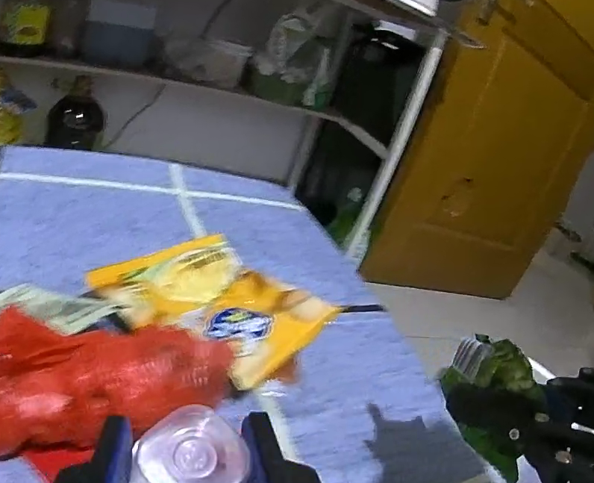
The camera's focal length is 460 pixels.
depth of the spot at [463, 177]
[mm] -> about 1240mm
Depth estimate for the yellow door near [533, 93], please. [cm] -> about 117.3cm
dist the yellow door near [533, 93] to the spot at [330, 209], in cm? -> about 72.0cm
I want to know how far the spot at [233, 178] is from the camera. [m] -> about 0.465m
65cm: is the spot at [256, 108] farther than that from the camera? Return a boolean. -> true
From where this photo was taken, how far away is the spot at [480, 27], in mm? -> about 994mm
